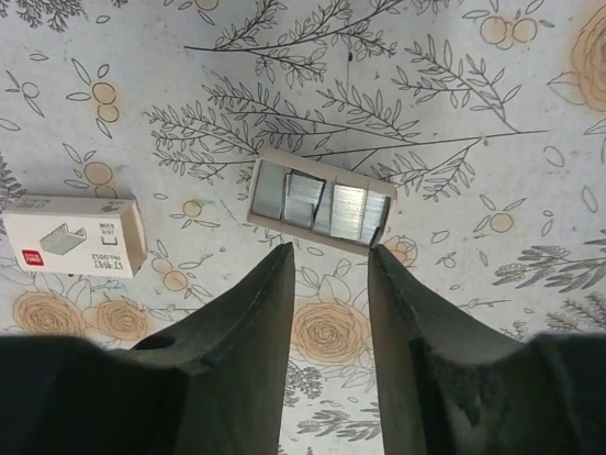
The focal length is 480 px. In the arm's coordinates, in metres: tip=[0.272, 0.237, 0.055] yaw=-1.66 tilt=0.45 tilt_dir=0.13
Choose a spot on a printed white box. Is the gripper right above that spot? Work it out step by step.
Printed white box: at (74, 235)
Going straight down, the gripper lands at: (342, 197)
Error right in the image ≈ -0.115 m
Error up in the image ≈ -0.019 m
Image right, in the arm's axes = (cos(yaw), sin(yaw)) = (cos(-1.66), sin(-1.66)) = (-0.089, -0.996)
Image up, in the arm's axes = (-sin(yaw), cos(yaw)) = (0.996, -0.089)
Move = error right * image right + error up * image up = -0.115 * (-0.089, -0.996) + (-0.019) * (0.996, -0.089) = (-0.009, 0.116) m
Target = tip + move = (0.272, 0.237) + (-0.009, 0.116) = (0.263, 0.353) m
Length of the move = sqrt((-0.009)^2 + 0.116^2) = 0.116 m
Lined up (within 0.02 m)? 0.116 >= 0.02, so no
